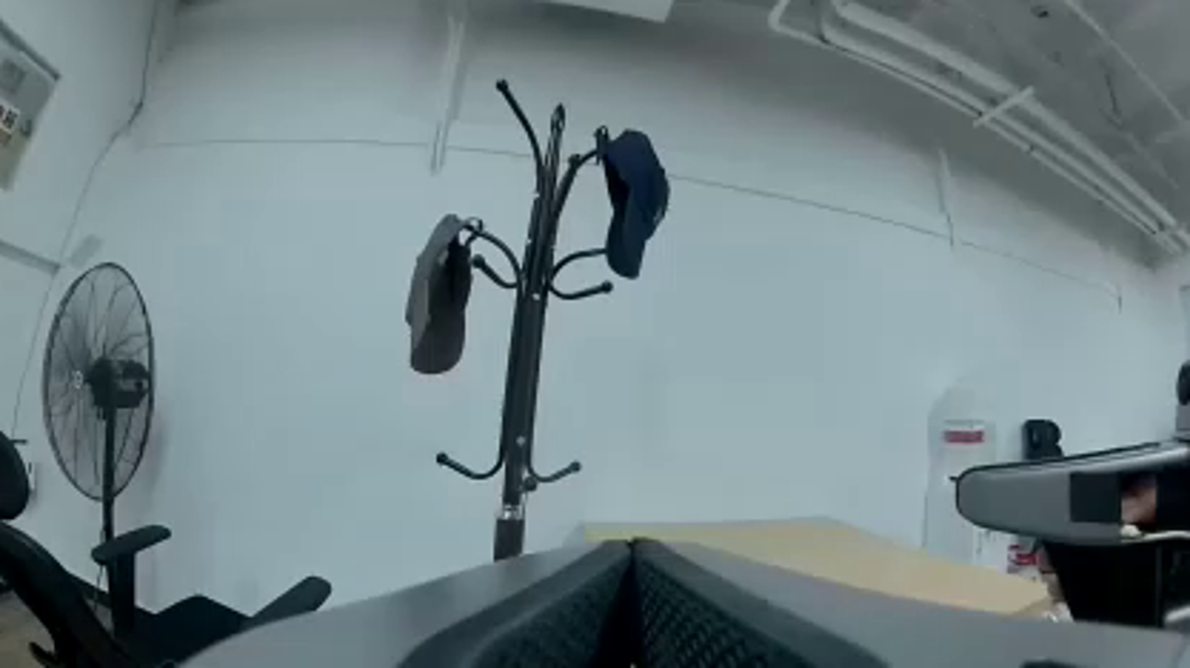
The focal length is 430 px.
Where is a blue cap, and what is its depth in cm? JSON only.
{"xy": [634, 198], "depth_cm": 75.0}
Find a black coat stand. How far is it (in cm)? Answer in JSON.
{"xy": [529, 321], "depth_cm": 75.5}
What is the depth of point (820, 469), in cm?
175.7
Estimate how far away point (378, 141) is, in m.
1.61
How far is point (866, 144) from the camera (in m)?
2.15
